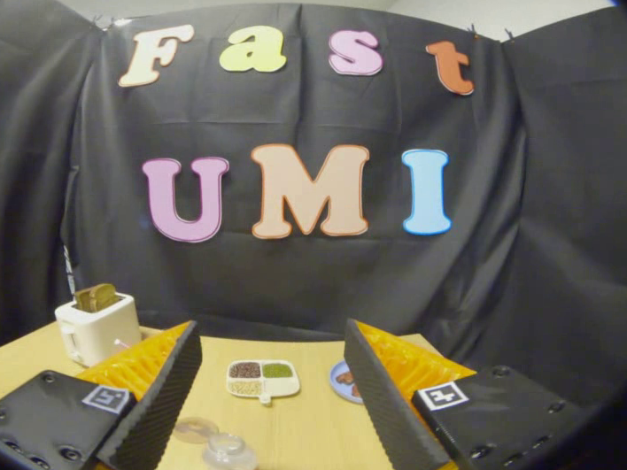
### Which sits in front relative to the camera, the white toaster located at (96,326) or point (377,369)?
point (377,369)

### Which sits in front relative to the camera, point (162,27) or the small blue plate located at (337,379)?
small blue plate located at (337,379)

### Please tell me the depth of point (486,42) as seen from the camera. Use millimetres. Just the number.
752

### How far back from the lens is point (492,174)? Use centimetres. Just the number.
77.6

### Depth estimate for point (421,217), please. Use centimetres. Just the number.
83.9

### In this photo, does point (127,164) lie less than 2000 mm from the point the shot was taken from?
yes

